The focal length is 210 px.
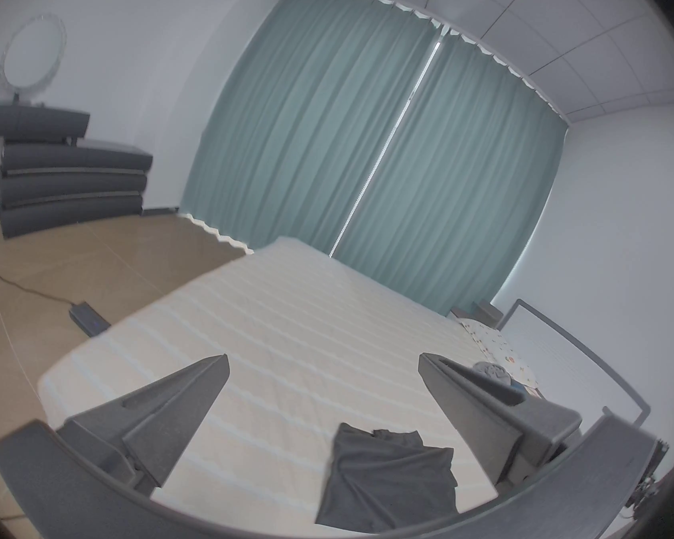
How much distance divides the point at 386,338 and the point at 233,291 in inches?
24.12

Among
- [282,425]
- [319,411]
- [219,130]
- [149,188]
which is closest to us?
[282,425]

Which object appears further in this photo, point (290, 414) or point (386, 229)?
point (386, 229)

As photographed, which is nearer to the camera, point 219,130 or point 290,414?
point 290,414

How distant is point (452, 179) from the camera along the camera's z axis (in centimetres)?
155.6

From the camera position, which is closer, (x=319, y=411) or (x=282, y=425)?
(x=282, y=425)

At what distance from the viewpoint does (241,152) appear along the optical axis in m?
1.587

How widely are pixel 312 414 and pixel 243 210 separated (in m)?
1.804

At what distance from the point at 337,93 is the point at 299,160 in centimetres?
68.1

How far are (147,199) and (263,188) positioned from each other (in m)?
1.082

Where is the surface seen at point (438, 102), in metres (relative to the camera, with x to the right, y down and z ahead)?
(0.894, -1.397, 1.354)

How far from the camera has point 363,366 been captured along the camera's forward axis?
1.982ft

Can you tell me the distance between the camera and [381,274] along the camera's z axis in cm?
185.2

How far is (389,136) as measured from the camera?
148.2 cm

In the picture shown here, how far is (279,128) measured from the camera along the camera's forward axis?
1.509 m

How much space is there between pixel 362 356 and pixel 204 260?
133.4 cm

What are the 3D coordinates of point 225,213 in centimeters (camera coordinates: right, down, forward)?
(-106.0, -53.3, 177.0)

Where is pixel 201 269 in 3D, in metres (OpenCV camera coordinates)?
(-0.938, 0.008, 1.270)

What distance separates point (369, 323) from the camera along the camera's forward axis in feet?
2.915

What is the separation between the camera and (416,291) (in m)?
1.888

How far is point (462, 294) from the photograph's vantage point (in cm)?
190.5

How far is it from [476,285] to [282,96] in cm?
254.1

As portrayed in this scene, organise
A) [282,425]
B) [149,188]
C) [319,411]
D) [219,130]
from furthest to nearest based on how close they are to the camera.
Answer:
[219,130] > [149,188] > [319,411] > [282,425]
